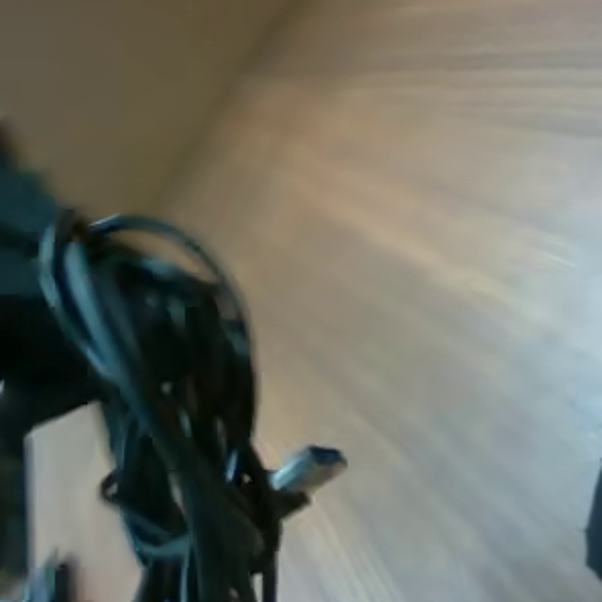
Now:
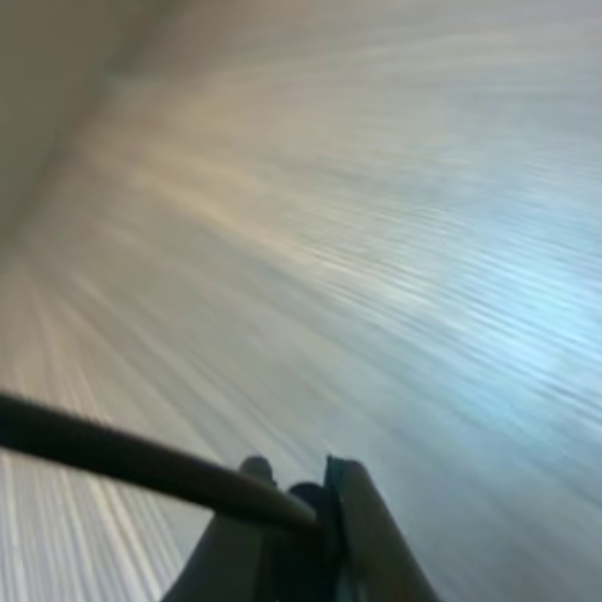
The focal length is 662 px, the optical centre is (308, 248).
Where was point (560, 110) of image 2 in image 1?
out of view
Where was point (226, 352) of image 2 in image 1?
[378, 346]
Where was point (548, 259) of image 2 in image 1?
out of view
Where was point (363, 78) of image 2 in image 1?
[499, 113]
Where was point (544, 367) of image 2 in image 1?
out of view
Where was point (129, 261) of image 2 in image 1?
[279, 255]
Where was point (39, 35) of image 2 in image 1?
[182, 36]
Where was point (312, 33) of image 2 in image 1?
[448, 60]
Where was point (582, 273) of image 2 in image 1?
out of view
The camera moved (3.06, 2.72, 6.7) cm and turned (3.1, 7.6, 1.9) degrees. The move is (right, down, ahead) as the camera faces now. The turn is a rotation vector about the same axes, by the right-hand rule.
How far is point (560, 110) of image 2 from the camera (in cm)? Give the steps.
Match in image 1: out of view, so can't triangulate
Depth by eye ≈ 23.7 cm
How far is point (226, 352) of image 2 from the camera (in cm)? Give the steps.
Match in image 1: (378, 346)
Lens distortion: small
Without the rotation = (378, 346) rotated by (-3.1, -7.6, -1.9) degrees = (294, 381)
Disparity in x = 294 - 226 = 68 px
Pixels from centre = 294 - 308 = -14 px
Depth = (focal length * move right - pixels from centre * move ahead) / disparity = (662 * 3.06 - (-14) * 6.7) / 68 = (2025.72 - (-93.8)) / 68 = 2119.52 / 68 = 31.2 cm
